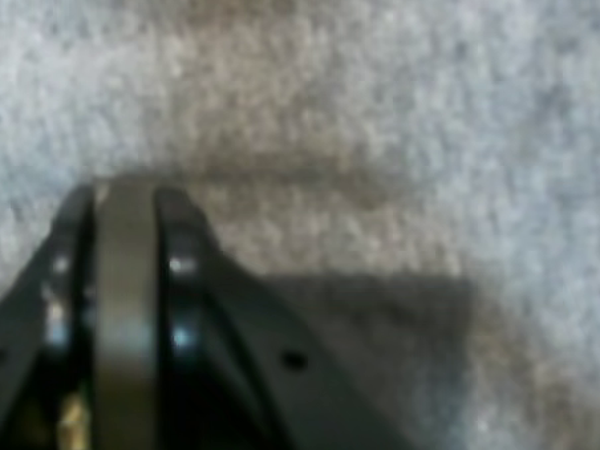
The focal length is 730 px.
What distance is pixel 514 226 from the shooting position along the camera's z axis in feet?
0.387

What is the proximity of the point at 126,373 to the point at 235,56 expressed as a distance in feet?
0.178

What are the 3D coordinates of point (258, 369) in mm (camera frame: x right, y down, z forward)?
(-5, 16, 80)

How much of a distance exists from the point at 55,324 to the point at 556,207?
76 millimetres

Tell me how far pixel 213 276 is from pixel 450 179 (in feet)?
0.139

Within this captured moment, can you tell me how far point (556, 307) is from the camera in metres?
0.118

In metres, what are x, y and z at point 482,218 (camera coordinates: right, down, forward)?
(0.026, 0.000, 0.118)

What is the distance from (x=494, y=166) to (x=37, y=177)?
70mm

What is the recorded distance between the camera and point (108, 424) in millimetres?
87

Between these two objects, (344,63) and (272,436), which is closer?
(272,436)

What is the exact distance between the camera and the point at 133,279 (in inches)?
3.62

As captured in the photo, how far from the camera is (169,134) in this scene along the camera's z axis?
0.117 metres

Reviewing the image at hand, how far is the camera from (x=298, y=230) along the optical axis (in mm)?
117

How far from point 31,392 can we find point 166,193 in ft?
0.152

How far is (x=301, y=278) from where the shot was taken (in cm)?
11.8

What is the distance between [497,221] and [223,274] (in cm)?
4.5

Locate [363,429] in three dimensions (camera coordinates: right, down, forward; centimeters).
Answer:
(0.6, 2.1, 7.4)

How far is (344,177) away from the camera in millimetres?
118

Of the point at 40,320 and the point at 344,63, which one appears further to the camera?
the point at 344,63

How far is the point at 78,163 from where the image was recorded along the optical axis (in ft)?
0.384
